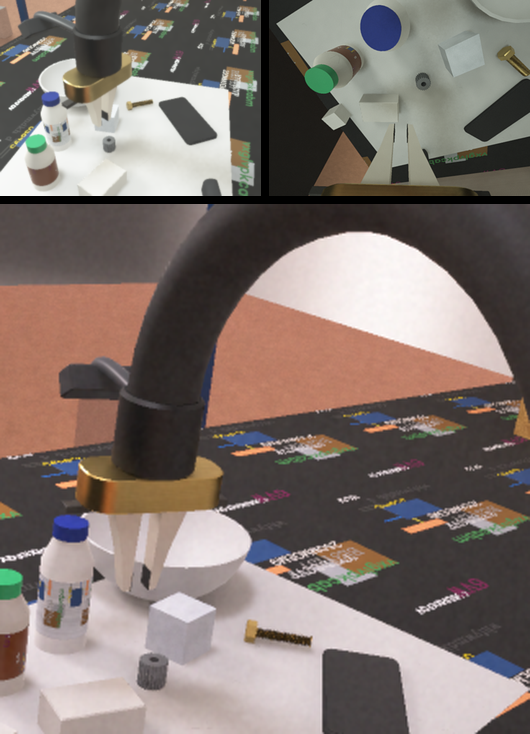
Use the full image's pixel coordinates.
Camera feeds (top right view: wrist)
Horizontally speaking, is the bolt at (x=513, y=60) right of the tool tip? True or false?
True.

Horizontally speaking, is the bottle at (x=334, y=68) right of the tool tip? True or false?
False.

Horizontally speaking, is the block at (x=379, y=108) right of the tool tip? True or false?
False.

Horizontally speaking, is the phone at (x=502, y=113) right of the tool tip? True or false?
True.

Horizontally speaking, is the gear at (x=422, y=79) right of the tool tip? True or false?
True.

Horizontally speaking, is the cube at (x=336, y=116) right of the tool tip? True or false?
False.

